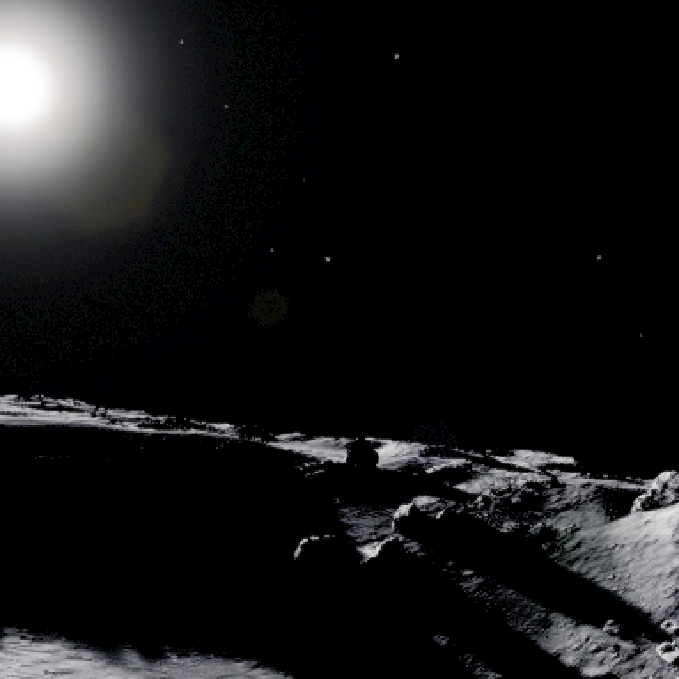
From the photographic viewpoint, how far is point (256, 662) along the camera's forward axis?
24325 millimetres

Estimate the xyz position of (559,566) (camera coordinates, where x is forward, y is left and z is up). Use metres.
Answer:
(32.61, -12.96, -13.75)

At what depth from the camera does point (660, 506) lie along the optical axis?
3735 centimetres

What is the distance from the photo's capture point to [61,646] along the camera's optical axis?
23129 millimetres

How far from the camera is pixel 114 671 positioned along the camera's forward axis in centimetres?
2173

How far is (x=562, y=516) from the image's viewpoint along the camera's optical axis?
127 feet

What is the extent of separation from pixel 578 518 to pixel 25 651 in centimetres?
3303

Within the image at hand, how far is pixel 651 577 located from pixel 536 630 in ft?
24.8

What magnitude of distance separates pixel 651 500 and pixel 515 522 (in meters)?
9.23

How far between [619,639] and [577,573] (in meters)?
6.00

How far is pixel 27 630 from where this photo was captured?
24.1 meters

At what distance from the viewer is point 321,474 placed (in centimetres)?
5221

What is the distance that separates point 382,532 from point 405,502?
23.3 feet

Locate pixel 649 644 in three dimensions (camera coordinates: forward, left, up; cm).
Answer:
(2491, -1410, -1413)

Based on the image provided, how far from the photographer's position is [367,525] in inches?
1611

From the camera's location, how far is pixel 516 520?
39.3 metres

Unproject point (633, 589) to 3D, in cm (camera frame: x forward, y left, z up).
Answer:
(2908, -1551, -1350)

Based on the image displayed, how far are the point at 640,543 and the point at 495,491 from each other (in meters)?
13.0
